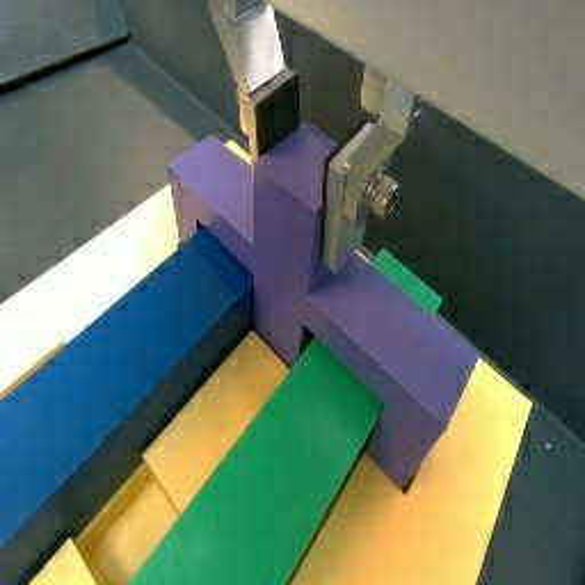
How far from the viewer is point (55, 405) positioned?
0.434ft

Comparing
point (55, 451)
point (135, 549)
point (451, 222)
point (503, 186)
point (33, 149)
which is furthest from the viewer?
point (33, 149)

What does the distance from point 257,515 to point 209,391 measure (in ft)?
0.193

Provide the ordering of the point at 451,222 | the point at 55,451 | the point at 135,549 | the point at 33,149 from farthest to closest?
the point at 33,149 → the point at 451,222 → the point at 135,549 → the point at 55,451

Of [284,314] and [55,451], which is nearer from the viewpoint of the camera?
[55,451]

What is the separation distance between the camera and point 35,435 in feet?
0.416

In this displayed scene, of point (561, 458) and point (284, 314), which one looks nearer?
point (284, 314)

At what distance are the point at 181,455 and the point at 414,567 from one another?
10.5cm

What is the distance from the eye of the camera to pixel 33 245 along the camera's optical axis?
26.3 cm

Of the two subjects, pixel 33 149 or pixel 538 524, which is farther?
pixel 33 149

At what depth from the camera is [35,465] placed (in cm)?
12.2

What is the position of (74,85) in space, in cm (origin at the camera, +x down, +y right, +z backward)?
(-15.8, -21.6, -36.0)

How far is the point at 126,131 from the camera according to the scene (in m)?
0.338

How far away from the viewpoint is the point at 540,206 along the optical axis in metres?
0.223

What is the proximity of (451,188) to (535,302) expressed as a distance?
8.1 centimetres

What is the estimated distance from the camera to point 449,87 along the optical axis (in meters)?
0.064

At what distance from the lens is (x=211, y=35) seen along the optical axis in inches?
13.05

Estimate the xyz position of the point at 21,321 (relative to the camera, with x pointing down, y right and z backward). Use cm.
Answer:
(1.1, -13.3, -17.7)

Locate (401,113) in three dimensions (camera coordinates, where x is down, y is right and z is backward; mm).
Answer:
(-38, 33, -101)

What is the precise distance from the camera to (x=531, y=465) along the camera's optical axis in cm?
23.1

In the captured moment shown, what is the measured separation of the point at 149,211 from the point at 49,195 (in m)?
0.128

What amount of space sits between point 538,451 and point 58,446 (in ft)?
0.907

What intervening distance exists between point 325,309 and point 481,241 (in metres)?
0.167
